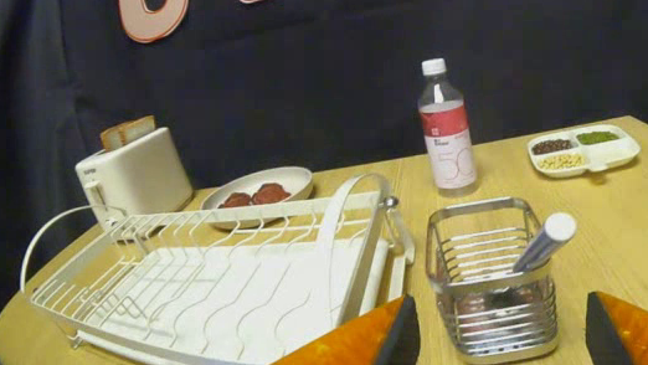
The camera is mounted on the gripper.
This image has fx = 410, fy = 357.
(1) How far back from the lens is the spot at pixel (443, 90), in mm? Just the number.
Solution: 447
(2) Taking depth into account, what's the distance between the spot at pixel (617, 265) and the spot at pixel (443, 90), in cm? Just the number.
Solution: 29.5
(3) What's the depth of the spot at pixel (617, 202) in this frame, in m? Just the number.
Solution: 0.335
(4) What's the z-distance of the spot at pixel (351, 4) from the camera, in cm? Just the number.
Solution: 66.6
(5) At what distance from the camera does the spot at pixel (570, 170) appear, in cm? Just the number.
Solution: 41.5
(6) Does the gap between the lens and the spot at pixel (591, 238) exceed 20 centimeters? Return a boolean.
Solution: true
